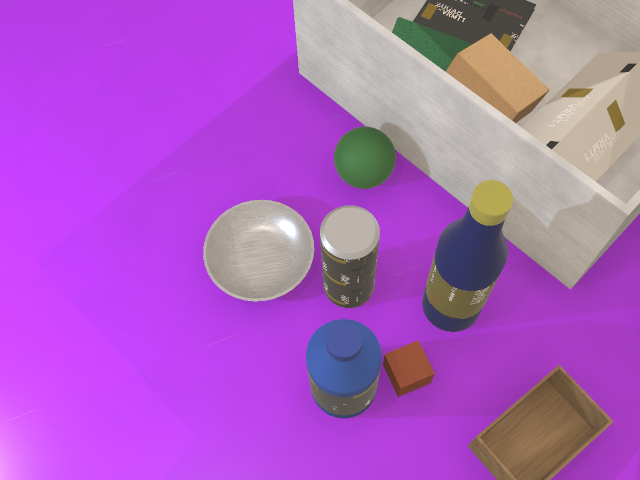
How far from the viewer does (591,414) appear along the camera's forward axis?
681mm

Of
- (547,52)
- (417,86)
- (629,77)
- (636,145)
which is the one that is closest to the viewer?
(417,86)

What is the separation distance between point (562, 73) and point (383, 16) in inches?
8.95

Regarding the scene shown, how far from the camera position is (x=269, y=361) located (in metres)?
0.739

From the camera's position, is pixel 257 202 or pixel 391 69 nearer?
pixel 391 69

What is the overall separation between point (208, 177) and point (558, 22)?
1.536 ft

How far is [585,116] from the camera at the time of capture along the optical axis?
736mm

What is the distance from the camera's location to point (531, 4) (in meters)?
0.906

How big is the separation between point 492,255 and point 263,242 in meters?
0.275

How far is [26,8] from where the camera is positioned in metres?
0.943

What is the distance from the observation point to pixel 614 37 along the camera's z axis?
88.4cm

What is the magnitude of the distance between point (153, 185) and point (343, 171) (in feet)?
0.713

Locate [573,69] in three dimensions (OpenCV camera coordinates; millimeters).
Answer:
(301, -202, 875)

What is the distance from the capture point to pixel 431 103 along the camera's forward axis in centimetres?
71.4

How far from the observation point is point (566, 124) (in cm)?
74.1

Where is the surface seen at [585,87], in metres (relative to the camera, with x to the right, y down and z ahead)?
(0.280, -0.161, 0.778)

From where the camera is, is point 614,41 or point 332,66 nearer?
point 332,66

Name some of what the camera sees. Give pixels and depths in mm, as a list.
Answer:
- bottle [343, 367]: 602 mm
- ball [364, 157]: 763 mm
